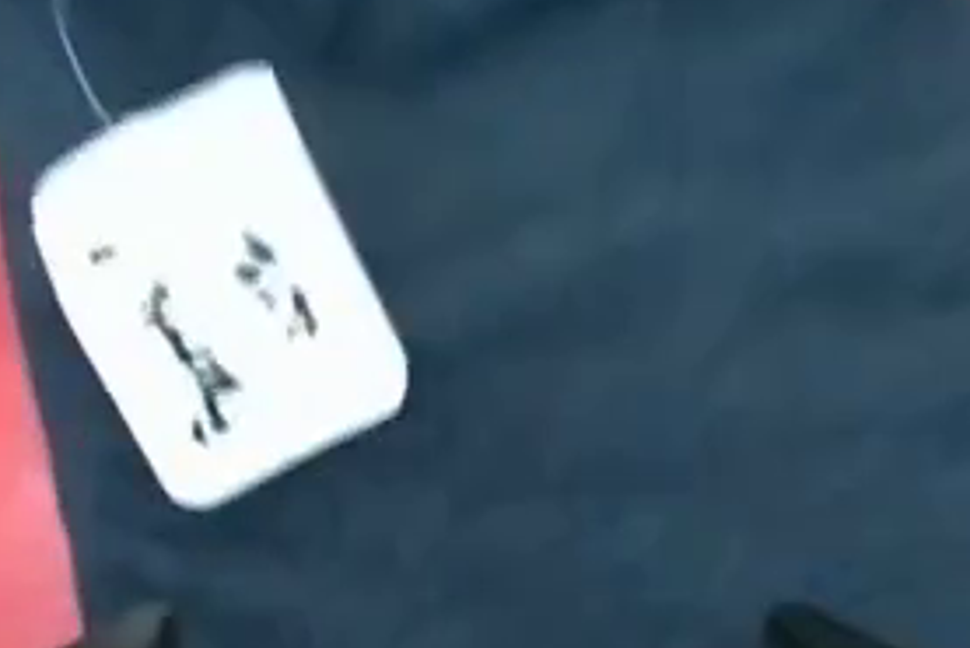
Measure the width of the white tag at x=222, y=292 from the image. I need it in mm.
37
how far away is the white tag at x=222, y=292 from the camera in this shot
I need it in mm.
148
